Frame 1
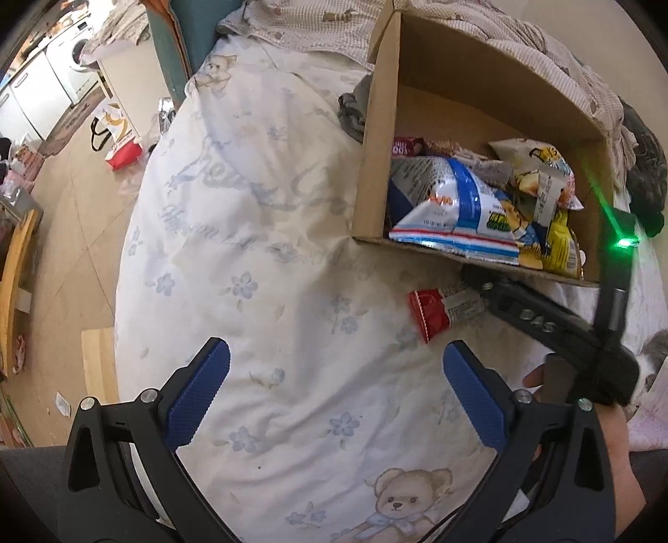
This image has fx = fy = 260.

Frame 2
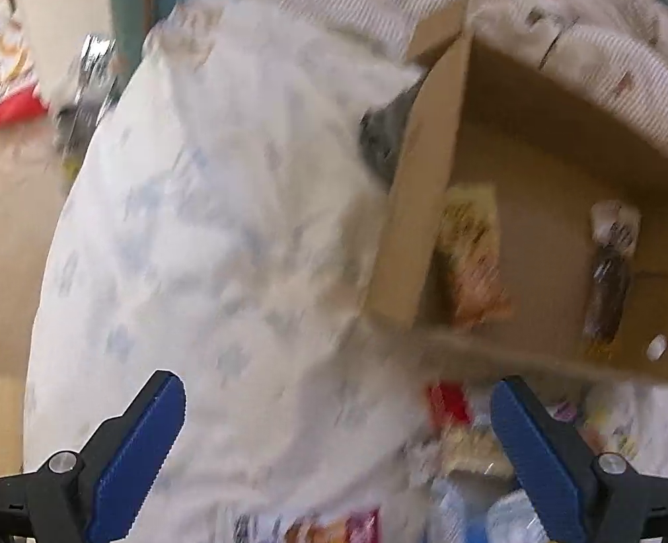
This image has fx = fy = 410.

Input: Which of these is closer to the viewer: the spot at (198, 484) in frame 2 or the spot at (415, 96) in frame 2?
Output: the spot at (198, 484) in frame 2
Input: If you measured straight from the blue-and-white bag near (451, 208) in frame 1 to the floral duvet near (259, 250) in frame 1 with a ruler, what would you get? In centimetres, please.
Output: 14.8 cm
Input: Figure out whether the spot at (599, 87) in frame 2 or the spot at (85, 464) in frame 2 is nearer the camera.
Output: the spot at (85, 464) in frame 2
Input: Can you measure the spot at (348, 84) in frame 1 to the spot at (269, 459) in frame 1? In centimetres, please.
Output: 45.2 cm
